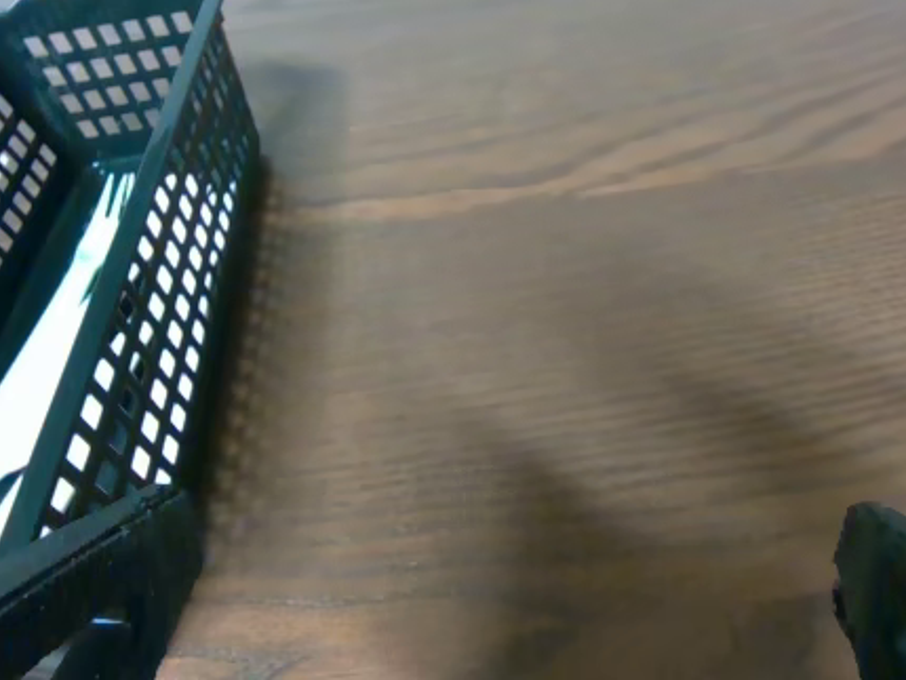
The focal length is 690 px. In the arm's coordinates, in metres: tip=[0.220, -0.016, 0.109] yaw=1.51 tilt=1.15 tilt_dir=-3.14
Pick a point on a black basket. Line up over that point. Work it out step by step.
Black basket: pixel (76, 91)
Spot straight below the gripper: below the picture
Offset right in the picture ≈ -0.230 m
Offset up in the picture ≈ 0.263 m
Picture right, in the arm's axes = (cos(yaw), sin(yaw)) = (cos(1.51), sin(1.51)) = (0.061, 0.998)
Picture up, in the arm's axes = (-sin(yaw), cos(yaw)) = (-0.998, 0.061)
Move = offset right × picture right + offset up × picture up = -0.230 × (0.061, 0.998) + 0.263 × (-0.998, 0.061) = (-0.277, -0.213) m
Goal = tip + move = (0.220, -0.016) + (-0.277, -0.213) = (-0.057, -0.229) m
Distance to move = √((-0.277)² + (-0.213)²) = 0.349 m
Lined up to begin with (within 0.02 m)? 0.349 ≥ 0.02, so no
